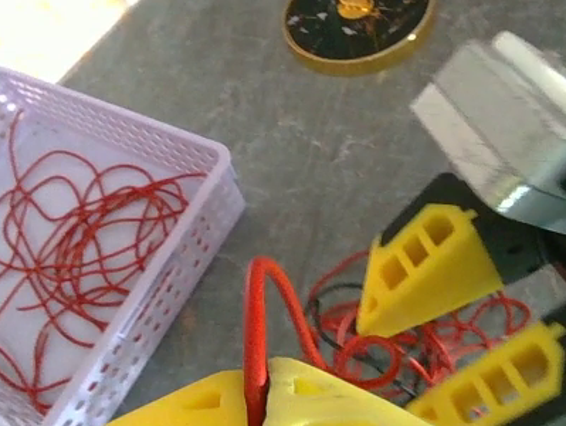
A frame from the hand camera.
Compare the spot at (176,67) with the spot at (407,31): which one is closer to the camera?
spot at (407,31)
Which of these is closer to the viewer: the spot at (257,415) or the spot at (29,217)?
spot at (257,415)
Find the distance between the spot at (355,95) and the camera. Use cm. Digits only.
53.6
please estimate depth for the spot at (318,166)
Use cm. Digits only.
50.6
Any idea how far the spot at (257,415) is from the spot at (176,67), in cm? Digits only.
59.3
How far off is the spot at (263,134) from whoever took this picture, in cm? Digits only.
54.2
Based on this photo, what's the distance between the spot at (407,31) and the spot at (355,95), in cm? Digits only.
7.9
